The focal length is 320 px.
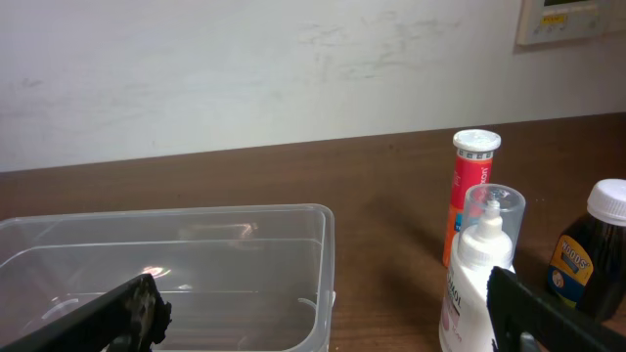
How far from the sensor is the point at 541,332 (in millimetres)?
67

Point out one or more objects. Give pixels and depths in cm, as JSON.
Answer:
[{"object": "orange tube", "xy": [468, 174], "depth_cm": 25.8}, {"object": "dark bottle", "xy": [587, 258], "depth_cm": 23.1}, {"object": "white pump bottle", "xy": [474, 285], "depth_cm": 18.1}]

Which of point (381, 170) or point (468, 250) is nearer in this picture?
point (468, 250)

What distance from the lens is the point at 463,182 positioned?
10.40 inches

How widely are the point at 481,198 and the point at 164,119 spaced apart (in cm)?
59.6

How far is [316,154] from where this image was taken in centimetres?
57.8

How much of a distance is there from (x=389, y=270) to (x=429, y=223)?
0.303 ft

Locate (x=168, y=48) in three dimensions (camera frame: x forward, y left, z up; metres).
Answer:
(0.557, 0.250, 0.223)

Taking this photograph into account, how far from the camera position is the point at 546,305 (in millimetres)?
67

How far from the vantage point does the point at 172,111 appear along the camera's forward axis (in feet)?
2.028

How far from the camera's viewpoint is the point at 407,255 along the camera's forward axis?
0.336m

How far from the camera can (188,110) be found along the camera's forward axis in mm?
615

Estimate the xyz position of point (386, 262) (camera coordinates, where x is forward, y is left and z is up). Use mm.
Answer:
(332, -80, -92)

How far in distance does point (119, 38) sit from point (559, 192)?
0.719 meters

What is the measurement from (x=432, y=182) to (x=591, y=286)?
234 mm

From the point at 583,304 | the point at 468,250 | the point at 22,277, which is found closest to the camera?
the point at 468,250

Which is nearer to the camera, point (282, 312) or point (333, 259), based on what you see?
point (333, 259)

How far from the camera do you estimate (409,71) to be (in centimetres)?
56.2
